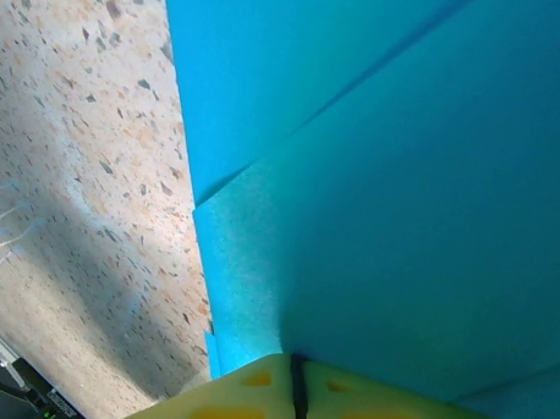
From where this photo was taken, how far away is the paper @ <456, 147>?
Answer: Approx. 4.7cm
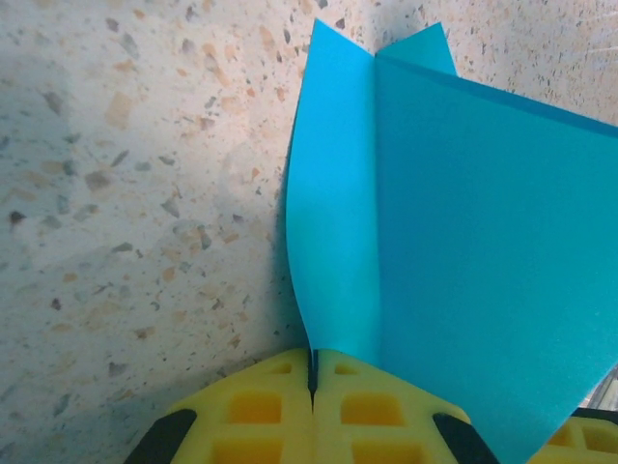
From where this photo was taken, how far away is the paper @ <463, 243>?
Answer: Approx. 8.4cm
